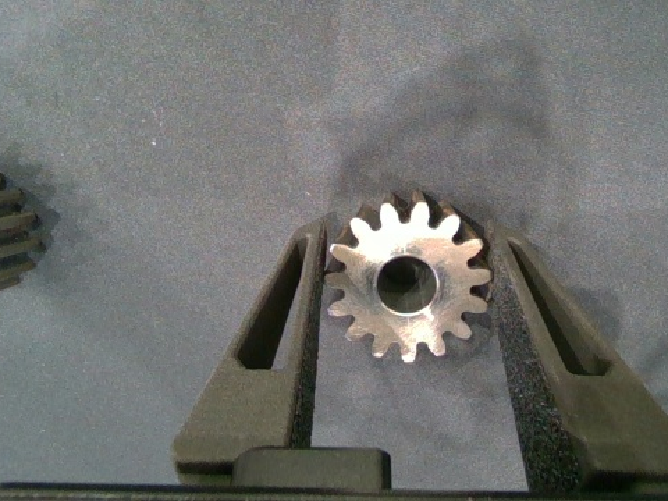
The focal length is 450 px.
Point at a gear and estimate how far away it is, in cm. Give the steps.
Location: (408, 277)
Edges: (399, 345), (420, 193)
Apparent span = sqrt((420 - 399)^2 + (345 - 193)^2) = 153 px
Real span: about 4.2 cm
Distance from the camera = focal length * real span / apparent span = 450 * 4.2 / 153 = 12.4 cm
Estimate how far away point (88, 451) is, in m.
0.161
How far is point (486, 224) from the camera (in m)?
0.131
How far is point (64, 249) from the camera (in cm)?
14.1
